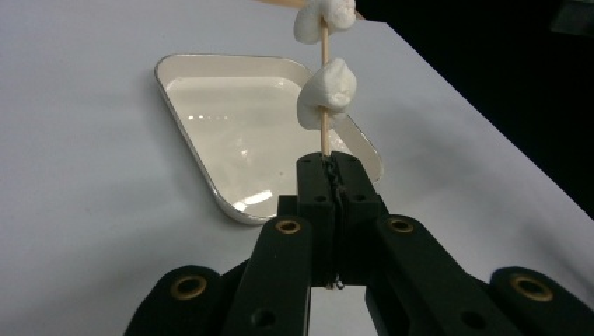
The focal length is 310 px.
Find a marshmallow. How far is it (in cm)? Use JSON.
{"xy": [328, 88], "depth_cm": 13.7}
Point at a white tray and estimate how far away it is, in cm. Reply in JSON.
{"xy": [230, 94], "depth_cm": 25.3}
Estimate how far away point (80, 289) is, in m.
0.13
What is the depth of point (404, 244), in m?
0.07
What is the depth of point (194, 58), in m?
0.24
